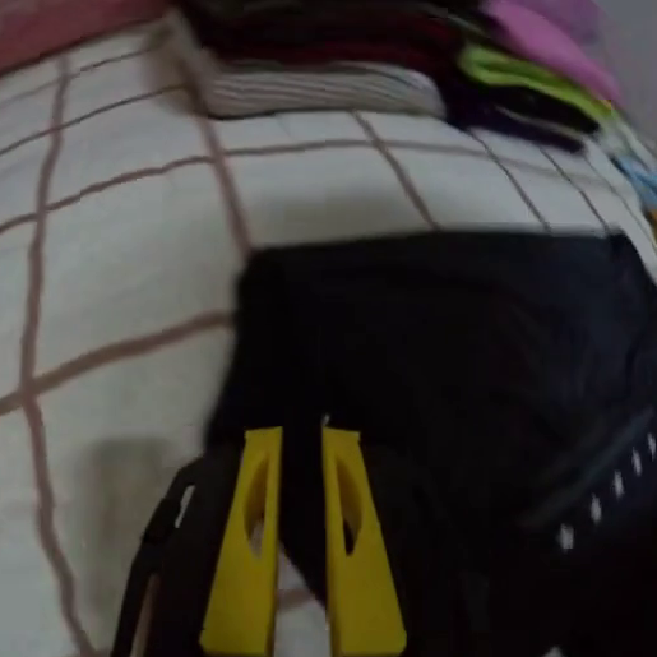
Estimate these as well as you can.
1. Estimate, in the real 3D scene, the distance from the spot at (172, 447) to the spot at (518, 153).
A. 42.2 cm
B. 17.0 cm
C. 66.6 cm
D. 26.8 cm
C
2. Need depth of the spot at (575, 480) from the camera.
A. 26.7 cm
B. 17.3 cm
A
3. Of the spot at (172, 447) and the spot at (462, 401), which sits deeper in the scene?
A. the spot at (172, 447)
B. the spot at (462, 401)
B
4. Which is farther from the spot the photo was taken from, the spot at (199, 200) or the spot at (518, 153)?
A. the spot at (518, 153)
B. the spot at (199, 200)
A
5. Depth of the spot at (147, 197) from the viewer?
A. 55.4 cm
B. 32.3 cm
B
